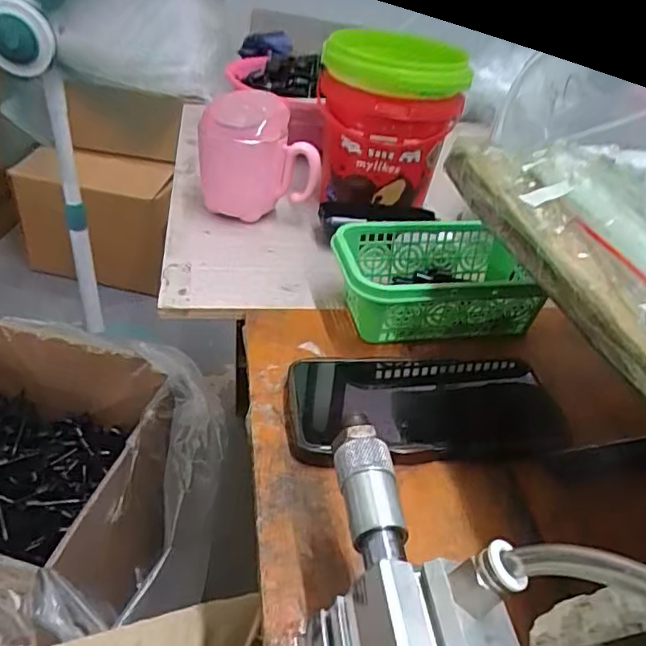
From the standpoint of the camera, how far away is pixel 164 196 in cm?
134.3

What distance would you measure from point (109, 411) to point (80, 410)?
5.1 cm

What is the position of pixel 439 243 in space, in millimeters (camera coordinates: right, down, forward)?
(93, -63, 454)

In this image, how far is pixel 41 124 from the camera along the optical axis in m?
0.996

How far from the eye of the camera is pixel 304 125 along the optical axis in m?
0.618

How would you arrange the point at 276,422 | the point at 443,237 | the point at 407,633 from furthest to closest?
the point at 443,237, the point at 276,422, the point at 407,633

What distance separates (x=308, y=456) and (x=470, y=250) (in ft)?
0.779

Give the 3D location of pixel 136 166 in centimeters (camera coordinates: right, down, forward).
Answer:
(-49.3, -41.4, 150.3)

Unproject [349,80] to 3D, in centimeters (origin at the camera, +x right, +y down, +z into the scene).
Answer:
(2.4, -21.2, 49.5)

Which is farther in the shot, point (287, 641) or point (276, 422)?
point (276, 422)

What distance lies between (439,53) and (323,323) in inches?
10.31

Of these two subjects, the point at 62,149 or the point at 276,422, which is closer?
the point at 276,422

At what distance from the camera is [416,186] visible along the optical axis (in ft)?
1.781

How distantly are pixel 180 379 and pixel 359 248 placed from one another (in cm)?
34.8

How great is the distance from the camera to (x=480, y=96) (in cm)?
88.1

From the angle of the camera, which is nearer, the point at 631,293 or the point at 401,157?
the point at 631,293

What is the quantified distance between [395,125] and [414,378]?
22.0cm

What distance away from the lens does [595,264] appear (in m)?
0.242

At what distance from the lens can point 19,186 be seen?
1.442 m

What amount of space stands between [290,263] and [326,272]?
0.132 ft

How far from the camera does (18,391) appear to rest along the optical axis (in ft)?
2.723

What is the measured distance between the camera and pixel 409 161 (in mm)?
517

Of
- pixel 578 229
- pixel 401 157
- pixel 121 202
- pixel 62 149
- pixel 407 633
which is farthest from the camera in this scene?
pixel 121 202
